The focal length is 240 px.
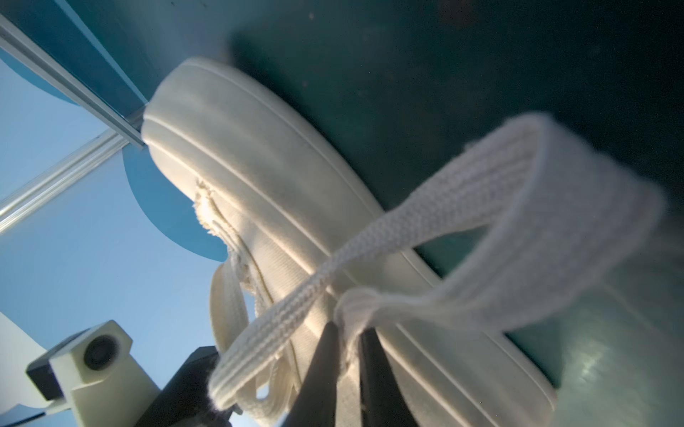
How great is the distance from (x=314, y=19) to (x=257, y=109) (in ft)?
0.13

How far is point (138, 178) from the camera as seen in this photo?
613mm

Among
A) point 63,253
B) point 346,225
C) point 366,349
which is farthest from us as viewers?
point 63,253

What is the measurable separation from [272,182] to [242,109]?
0.03m

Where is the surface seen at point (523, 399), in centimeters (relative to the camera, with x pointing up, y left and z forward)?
(-8.6, -8.0, 10.7)

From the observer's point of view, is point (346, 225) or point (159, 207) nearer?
point (346, 225)

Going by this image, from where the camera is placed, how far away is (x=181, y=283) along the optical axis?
61.6 cm

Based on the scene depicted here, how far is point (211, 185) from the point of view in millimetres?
88

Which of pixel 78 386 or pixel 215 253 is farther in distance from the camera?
pixel 215 253

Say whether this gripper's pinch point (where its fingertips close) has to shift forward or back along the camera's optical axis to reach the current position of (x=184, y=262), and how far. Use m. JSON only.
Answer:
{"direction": "forward", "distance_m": 0.527}

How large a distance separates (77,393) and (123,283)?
55.8cm

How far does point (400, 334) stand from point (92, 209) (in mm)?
799

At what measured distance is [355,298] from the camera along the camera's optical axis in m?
0.09

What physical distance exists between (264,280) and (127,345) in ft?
0.59

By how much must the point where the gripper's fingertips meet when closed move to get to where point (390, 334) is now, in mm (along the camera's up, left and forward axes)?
(-2, -20, 3)

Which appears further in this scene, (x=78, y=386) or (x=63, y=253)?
(x=63, y=253)

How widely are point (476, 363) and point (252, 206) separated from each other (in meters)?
0.11

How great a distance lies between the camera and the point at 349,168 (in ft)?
0.32

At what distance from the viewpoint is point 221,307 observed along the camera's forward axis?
112mm

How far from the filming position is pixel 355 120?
0.08 meters

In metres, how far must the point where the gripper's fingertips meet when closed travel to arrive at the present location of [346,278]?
0.02

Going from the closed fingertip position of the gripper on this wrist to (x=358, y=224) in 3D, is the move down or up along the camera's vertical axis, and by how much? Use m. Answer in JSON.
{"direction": "up", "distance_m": 0.040}

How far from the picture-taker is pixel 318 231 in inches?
3.53

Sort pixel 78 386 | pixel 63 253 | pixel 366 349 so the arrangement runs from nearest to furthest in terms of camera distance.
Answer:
pixel 366 349 < pixel 78 386 < pixel 63 253

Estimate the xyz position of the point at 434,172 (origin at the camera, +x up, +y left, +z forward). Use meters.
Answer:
(0.006, -0.026, 0.069)

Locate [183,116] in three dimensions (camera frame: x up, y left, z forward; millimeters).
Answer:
(27, 60, 89)

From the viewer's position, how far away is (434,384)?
9.8 centimetres
